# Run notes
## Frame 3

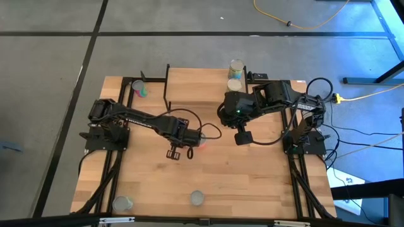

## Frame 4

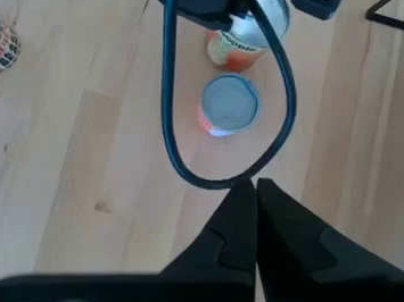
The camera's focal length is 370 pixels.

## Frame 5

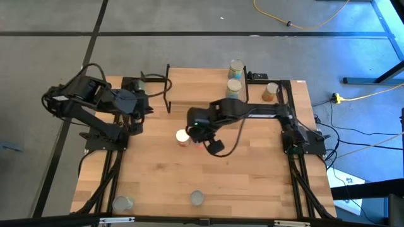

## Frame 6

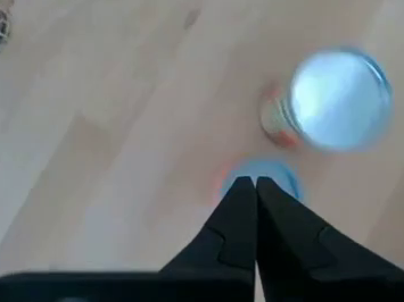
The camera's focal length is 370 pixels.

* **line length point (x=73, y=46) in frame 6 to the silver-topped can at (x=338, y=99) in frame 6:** 22.4 cm
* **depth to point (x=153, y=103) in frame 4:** 43.5 cm
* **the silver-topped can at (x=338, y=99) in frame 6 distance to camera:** 22.5 cm
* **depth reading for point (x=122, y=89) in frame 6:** 31.7 cm
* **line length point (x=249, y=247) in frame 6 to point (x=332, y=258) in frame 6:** 1.4 cm
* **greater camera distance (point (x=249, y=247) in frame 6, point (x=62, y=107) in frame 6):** point (x=62, y=107) in frame 6
